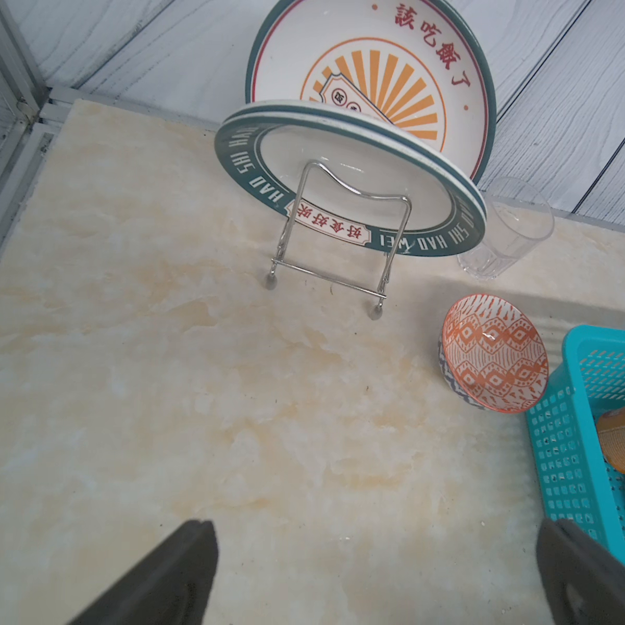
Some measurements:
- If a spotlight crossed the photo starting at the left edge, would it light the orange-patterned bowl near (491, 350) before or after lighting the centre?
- After
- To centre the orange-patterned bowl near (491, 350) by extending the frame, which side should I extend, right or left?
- Right
